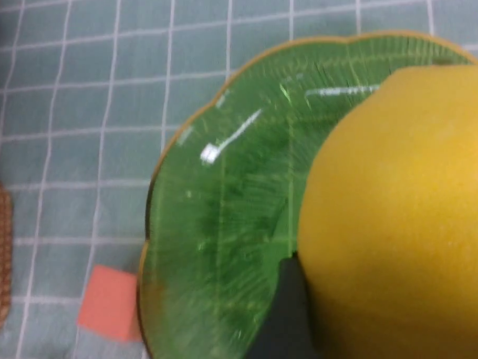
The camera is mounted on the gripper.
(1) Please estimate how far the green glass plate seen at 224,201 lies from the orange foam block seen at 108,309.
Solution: 10.0 cm.
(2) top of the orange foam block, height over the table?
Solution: 3.6 cm.
